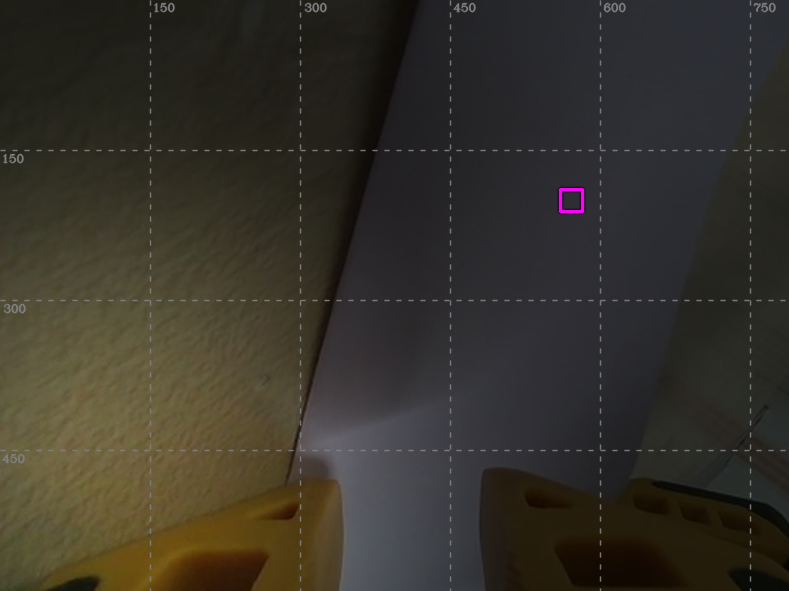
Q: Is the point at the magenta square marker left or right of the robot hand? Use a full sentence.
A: In this image, the point at the magenta square marker sits on the gripper's right.
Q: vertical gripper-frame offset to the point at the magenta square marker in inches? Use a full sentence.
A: The up/down move of the end effector in its own frame that lines it up with the point at the magenta square marker is 1.5 inches up.
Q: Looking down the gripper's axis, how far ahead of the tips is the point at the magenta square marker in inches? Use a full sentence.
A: The forward distance from the fingertips along the approach axis to the point at the magenta square marker is 0.8 inches.
